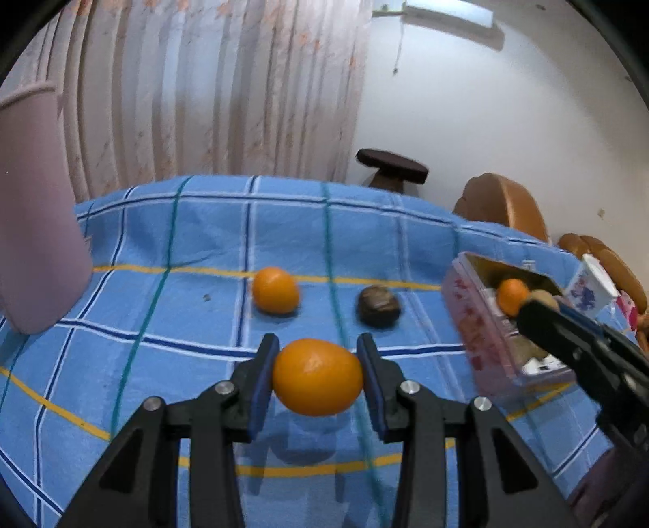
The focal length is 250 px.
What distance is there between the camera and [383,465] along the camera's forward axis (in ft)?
0.36

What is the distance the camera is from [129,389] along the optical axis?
115 mm

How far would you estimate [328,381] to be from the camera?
0.09 metres

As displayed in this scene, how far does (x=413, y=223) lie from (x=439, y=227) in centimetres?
3.5

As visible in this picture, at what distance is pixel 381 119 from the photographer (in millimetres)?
1955

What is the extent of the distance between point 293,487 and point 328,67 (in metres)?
2.05

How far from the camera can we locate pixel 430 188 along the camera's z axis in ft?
7.06

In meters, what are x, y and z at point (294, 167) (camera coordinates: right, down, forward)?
(-0.155, -0.747, 1.557)

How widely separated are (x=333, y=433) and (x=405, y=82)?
8.371 feet

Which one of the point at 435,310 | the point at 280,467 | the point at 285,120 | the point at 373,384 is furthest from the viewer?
the point at 285,120

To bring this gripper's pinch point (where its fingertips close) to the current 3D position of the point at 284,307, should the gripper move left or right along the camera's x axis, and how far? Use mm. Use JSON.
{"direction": "left", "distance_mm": 24}

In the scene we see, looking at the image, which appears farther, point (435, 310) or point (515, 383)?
point (435, 310)

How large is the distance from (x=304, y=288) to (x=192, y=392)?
126 millimetres

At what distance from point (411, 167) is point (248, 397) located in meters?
1.96

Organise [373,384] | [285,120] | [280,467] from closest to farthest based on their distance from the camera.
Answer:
1. [373,384]
2. [280,467]
3. [285,120]

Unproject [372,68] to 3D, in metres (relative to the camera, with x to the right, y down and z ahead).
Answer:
(0.515, -1.958, 1.666)

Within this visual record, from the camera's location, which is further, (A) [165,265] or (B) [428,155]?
(B) [428,155]

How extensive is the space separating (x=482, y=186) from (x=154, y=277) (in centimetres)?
180.0

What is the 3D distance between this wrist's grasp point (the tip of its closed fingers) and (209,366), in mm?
77

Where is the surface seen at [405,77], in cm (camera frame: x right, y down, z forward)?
(80.9, -183.6, 161.5)

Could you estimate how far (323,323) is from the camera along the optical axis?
19.3cm

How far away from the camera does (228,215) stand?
0.22 m

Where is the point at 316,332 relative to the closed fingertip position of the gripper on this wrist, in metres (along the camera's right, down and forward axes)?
(0.000, 0.006, 0.054)

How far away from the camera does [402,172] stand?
5.507 feet

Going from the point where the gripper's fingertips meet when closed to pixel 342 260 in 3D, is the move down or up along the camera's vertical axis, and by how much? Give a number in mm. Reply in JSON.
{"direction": "up", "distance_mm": 51}

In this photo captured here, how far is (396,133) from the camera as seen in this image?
6.517ft
